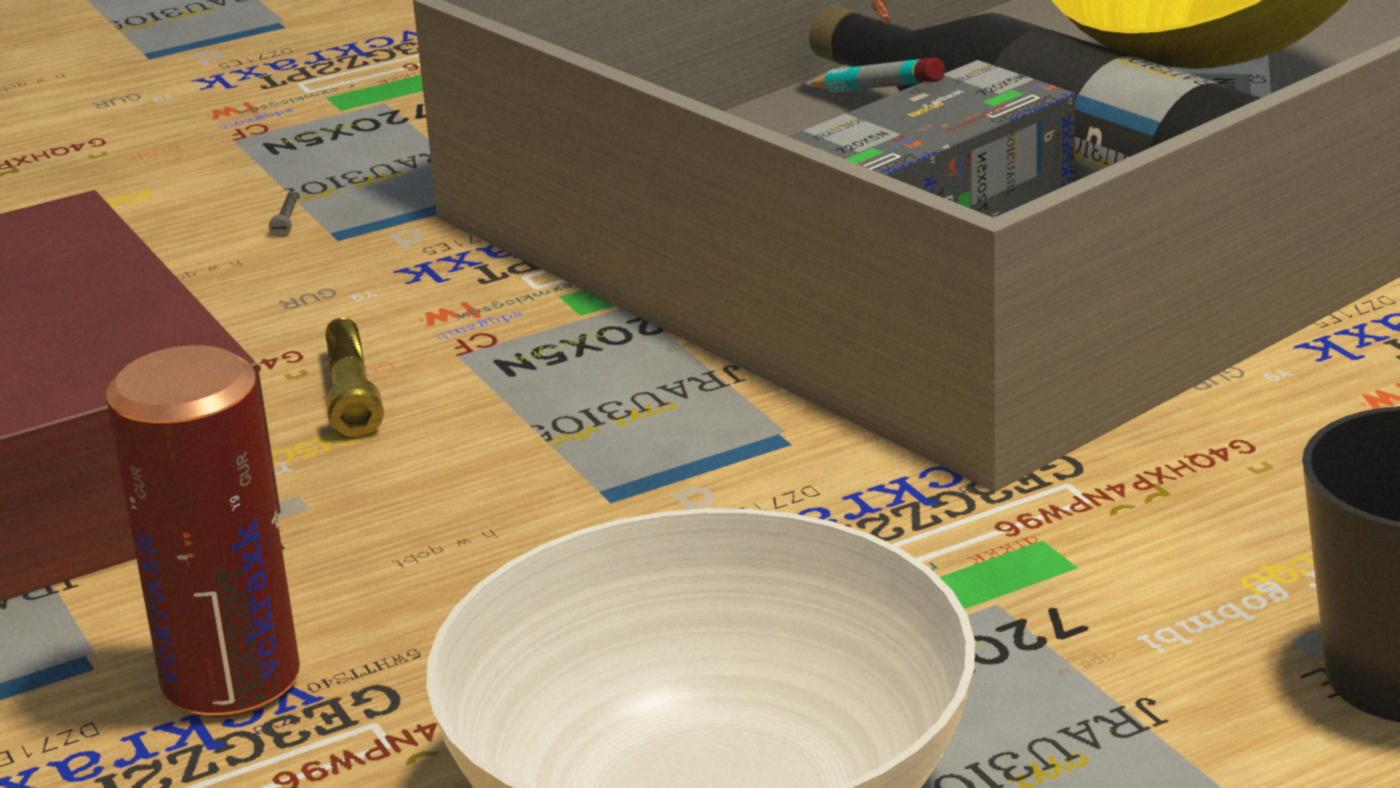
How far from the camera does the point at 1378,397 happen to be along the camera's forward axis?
3.773 feet

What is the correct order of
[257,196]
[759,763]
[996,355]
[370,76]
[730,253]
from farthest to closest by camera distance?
[370,76], [257,196], [730,253], [996,355], [759,763]

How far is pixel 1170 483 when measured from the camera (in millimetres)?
1096

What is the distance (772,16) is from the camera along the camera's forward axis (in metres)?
1.468

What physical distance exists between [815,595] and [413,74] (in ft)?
2.220

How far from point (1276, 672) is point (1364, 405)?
0.211 meters

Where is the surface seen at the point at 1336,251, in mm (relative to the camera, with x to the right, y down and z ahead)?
(292, -65, 1206)

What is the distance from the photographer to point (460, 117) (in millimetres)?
1318

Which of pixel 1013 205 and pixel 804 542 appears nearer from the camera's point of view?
pixel 804 542

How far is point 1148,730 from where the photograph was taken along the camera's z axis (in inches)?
37.27

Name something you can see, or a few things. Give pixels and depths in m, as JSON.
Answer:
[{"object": "marker", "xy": [881, 75], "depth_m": 1.320}, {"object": "bolt", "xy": [350, 384], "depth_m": 1.161}]

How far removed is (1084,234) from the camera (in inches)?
42.46

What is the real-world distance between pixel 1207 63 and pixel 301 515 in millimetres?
511

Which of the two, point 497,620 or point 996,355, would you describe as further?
point 996,355

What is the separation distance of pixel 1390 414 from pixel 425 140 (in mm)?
662

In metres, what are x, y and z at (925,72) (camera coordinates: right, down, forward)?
(0.110, -0.157, 1.287)

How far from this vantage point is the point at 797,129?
4.723 ft

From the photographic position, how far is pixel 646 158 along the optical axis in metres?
1.206
